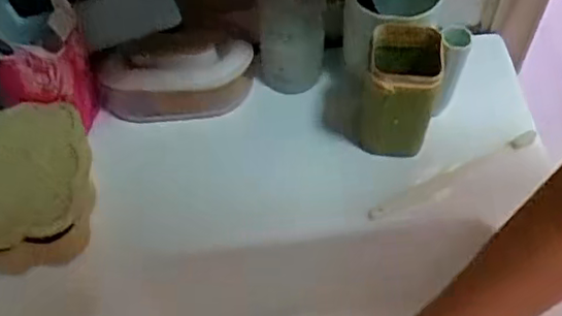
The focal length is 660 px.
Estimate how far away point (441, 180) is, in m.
0.565
